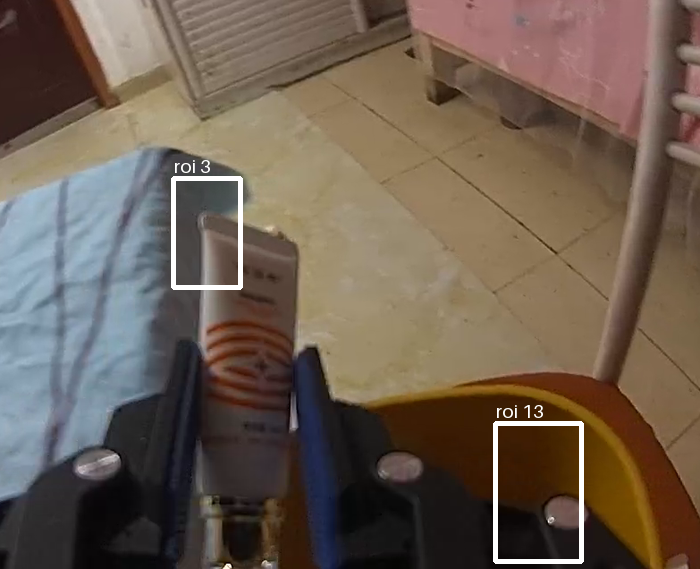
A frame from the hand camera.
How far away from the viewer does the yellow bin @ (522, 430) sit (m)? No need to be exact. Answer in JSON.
{"result_m": 0.3}

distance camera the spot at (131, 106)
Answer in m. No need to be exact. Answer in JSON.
{"result_m": 2.3}

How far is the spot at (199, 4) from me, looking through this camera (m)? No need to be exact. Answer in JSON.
{"result_m": 1.7}

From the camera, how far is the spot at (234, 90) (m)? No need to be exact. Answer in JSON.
{"result_m": 2.0}

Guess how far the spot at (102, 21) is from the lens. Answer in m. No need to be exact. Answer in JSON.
{"result_m": 2.1}

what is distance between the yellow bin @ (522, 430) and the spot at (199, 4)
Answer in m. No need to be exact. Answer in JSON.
{"result_m": 1.9}

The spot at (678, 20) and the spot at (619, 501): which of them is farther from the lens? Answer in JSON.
{"result": "spot at (678, 20)"}

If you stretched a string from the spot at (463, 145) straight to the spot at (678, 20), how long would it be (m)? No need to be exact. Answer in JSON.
{"result_m": 1.3}

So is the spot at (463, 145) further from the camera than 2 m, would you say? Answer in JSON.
{"result": false}

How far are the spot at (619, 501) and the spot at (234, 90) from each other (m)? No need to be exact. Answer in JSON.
{"result_m": 2.0}

